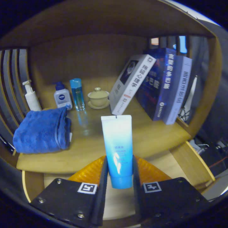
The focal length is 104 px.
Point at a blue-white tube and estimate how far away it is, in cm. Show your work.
Location: (117, 149)
Endpoints: (105, 153), (133, 151)
Apparent size = √((133 - 105)² + (153 - 151)²) = 28 px
True size ≈ 3.4 cm
Depth = focal length · true size / apparent size = 104 · 3.4 / 28 = 12.6 cm
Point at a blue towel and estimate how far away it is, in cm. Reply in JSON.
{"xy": [42, 131], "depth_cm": 19.8}
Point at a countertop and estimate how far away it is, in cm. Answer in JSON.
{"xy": [93, 149], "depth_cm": 24.1}
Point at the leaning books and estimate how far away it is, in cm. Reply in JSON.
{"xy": [159, 85], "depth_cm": 27.6}
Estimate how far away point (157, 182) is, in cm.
6.5
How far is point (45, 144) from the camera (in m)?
0.19
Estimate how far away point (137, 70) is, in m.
0.27
